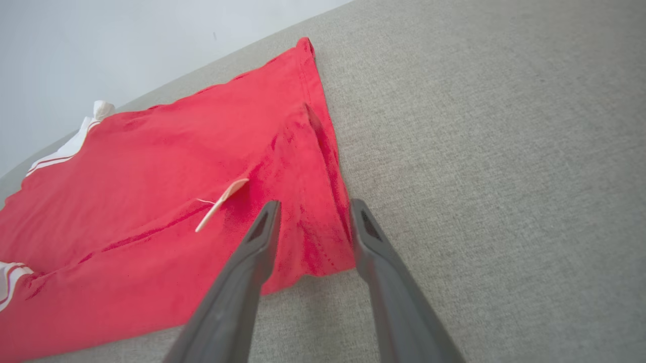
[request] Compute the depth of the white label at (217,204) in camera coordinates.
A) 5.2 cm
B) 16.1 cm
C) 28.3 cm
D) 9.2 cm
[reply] B)
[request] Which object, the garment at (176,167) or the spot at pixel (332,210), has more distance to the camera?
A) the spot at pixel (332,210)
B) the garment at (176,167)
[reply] B)
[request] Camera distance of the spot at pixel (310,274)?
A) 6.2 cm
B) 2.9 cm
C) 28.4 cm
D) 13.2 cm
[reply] D)
